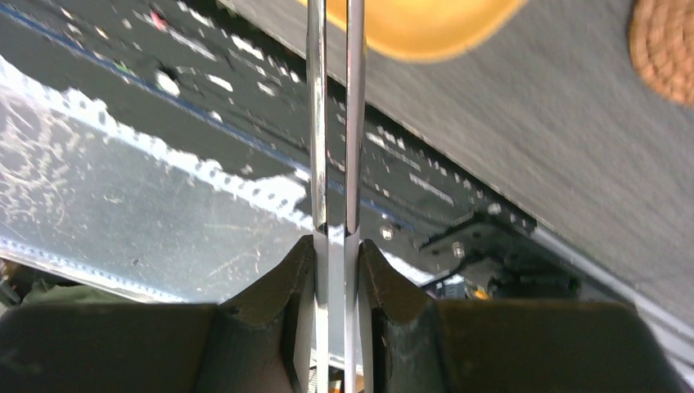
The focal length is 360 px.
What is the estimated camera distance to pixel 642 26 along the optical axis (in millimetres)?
129

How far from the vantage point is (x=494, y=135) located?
7.38 inches

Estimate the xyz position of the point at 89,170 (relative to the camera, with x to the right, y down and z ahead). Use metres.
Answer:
(-0.203, -0.024, 0.281)

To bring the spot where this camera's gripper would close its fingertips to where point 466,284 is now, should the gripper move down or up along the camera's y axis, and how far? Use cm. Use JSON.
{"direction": "down", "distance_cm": 5.8}

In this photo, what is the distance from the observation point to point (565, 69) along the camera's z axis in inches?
5.95

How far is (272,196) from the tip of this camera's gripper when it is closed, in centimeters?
12.9

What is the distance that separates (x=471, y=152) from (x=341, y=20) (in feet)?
0.33

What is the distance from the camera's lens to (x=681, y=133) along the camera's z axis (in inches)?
6.55

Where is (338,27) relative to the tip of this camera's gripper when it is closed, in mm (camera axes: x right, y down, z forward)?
(1, -96, 9)

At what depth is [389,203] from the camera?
25.1cm

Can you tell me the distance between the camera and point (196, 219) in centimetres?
31.7

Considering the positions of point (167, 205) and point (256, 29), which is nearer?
point (256, 29)

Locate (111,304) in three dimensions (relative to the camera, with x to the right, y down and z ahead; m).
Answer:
(-0.023, 0.010, 0.034)

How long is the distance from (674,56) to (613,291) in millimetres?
228

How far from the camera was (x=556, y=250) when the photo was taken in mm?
262

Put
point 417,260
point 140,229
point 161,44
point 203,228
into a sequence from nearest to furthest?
1. point 161,44
2. point 417,260
3. point 203,228
4. point 140,229

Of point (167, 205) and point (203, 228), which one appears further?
point (203, 228)

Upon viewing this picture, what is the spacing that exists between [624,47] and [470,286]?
0.23 meters

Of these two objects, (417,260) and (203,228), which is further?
(203,228)

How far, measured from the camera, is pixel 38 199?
339mm

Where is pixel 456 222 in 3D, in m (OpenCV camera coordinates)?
(0.082, 0.015, 0.255)

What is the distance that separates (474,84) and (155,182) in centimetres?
24.2

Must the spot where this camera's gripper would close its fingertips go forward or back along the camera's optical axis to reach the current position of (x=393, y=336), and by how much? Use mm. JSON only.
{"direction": "back", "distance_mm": 102}

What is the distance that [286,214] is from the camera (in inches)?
11.17

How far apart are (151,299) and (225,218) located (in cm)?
35.3

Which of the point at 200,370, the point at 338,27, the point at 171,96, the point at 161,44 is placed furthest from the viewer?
the point at 171,96

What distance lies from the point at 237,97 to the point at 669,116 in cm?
21.2
